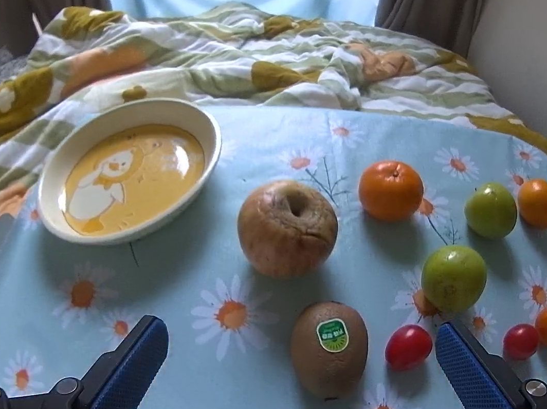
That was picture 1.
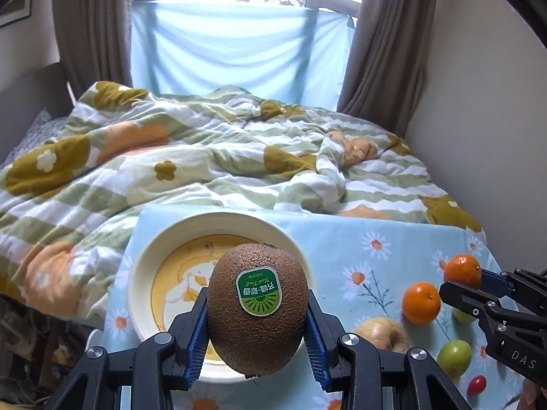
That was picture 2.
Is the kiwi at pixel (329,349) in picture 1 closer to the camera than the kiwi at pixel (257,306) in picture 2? no
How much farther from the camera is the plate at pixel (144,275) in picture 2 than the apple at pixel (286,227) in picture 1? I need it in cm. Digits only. 4.2
